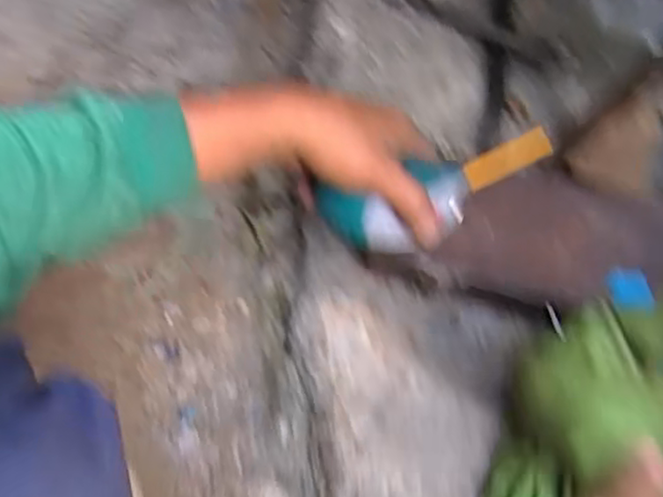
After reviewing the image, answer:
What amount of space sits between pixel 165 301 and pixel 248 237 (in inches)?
3.69

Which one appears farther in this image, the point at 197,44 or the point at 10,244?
the point at 197,44

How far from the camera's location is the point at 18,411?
9.09 inches

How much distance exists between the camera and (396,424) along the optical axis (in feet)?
1.711

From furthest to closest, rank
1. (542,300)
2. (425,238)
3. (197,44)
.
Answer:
(197,44) > (542,300) > (425,238)

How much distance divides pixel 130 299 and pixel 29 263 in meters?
0.245

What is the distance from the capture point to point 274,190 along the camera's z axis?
680 millimetres

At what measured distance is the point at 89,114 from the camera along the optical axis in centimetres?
39.4

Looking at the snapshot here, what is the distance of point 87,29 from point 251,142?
0.421 metres

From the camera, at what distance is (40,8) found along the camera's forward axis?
78.3cm

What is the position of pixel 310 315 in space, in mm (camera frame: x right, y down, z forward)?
(-17, 55, 571)

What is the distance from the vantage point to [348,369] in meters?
0.547

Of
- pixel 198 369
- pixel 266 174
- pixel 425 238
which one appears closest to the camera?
pixel 425 238

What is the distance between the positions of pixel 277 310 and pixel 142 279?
0.419ft

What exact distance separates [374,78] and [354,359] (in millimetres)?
287

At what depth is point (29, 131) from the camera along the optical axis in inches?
14.99

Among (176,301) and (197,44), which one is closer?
(176,301)

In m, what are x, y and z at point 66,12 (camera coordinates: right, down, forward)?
(-0.289, -0.257, 0.773)

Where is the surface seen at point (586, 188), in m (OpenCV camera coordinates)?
(0.204, -0.048, 0.563)

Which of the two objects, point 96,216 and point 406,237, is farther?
point 406,237

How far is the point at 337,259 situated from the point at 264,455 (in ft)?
0.558

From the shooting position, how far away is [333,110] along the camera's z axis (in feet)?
1.453

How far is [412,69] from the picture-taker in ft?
2.241
